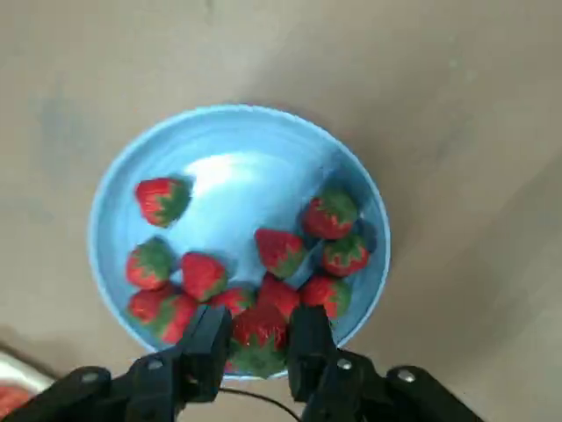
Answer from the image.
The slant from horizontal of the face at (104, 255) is 64°.
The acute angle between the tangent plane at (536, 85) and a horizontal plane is 0°.
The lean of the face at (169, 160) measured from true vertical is 70°.
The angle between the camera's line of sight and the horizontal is 73°.
